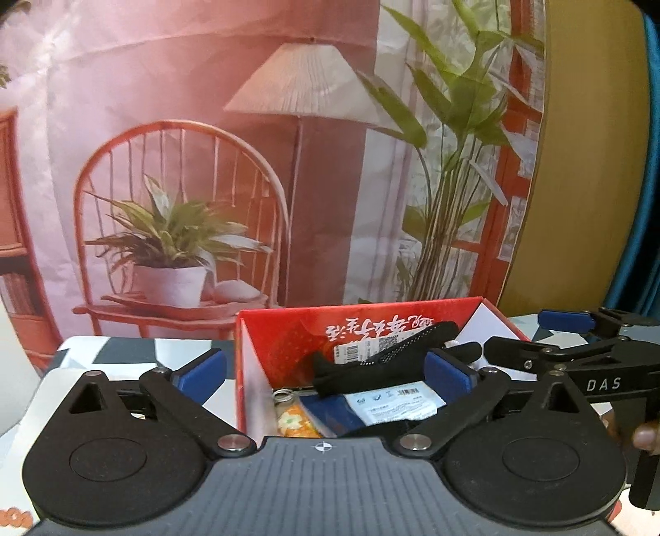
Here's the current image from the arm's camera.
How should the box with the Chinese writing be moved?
Keep it upright and level, since it has no lid on and its contents could spill out.
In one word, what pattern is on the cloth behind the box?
Checked
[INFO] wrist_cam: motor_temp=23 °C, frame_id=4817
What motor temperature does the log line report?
23 °C
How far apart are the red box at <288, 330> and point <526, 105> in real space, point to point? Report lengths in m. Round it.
0.59 m
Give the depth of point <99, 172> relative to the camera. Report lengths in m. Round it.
0.38 m
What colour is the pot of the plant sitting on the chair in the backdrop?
White or pale pink
